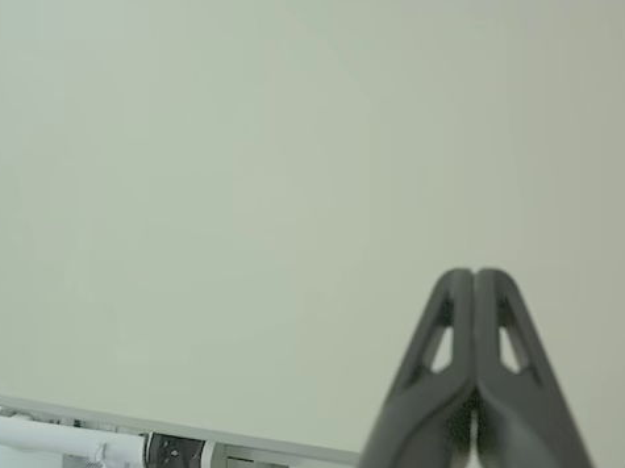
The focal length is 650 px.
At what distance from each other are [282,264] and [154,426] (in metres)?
0.365

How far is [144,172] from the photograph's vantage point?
817mm

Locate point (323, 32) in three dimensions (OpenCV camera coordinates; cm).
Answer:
(1.2, -21.1, 69.4)

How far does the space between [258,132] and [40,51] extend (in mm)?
233

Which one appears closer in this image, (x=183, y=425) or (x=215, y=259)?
(x=215, y=259)

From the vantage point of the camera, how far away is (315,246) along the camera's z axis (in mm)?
827

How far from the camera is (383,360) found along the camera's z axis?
90.0 centimetres

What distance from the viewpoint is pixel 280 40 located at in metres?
0.708

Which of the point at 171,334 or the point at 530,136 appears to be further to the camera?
the point at 171,334

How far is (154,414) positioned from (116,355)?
116 millimetres

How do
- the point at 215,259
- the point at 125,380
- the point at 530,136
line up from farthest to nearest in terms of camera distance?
the point at 125,380 > the point at 215,259 > the point at 530,136

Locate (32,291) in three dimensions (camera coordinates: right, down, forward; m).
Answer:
(-0.353, 0.075, 0.938)

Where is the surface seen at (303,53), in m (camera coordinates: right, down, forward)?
(-0.008, -0.192, 0.710)

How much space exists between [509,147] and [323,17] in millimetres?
244

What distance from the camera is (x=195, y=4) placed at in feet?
2.324

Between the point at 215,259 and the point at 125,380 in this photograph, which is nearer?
the point at 215,259

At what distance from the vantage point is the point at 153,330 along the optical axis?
940 mm

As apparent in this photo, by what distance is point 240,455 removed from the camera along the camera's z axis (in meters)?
1.082

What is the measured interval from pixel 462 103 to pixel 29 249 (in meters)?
0.568

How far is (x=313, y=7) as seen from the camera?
26.93 inches

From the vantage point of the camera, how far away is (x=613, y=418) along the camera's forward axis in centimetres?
88.4

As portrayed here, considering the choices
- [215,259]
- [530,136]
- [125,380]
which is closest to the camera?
[530,136]

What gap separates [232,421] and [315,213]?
38.4cm
